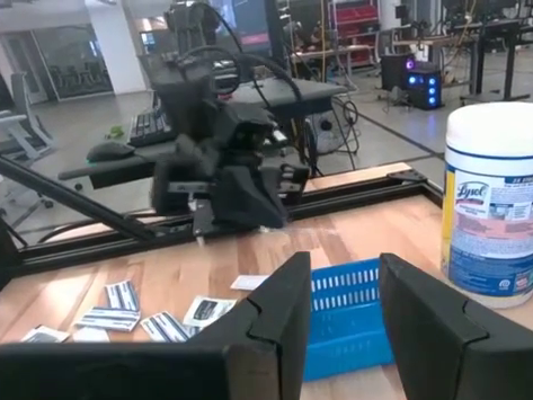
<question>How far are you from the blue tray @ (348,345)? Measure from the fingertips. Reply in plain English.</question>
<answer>roughly 26.0 centimetres</answer>
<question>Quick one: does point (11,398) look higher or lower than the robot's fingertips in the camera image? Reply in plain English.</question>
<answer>Point (11,398) is lower in the camera image.</answer>
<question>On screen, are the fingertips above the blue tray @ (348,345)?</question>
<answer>Yes.</answer>
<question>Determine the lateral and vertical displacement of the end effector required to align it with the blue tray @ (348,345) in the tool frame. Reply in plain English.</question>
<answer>Shift 2.6 centimetres right and 18.9 centimetres down.</answer>
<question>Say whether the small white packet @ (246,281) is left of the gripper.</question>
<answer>Yes.</answer>
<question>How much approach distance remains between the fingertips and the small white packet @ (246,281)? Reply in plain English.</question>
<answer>35.2 centimetres from the fingertips.</answer>
